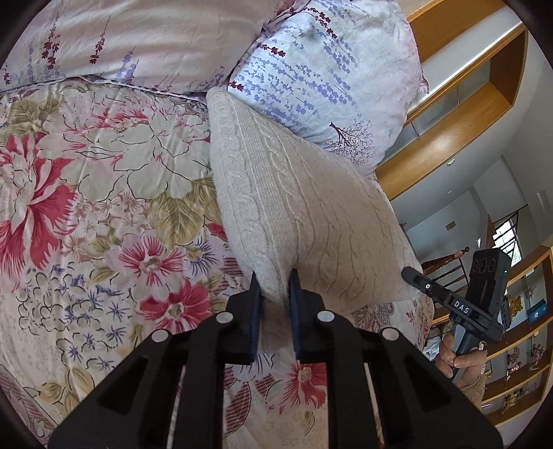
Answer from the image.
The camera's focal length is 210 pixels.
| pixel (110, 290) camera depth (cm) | 8.0 |
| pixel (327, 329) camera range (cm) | 7.1 |
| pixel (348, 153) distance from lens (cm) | 34.5 |
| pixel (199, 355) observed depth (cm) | 5.6 |
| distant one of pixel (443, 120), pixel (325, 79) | pixel (443, 120) |
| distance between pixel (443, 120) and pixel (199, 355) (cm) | 187.1 |
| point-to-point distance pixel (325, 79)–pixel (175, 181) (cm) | 23.5 |
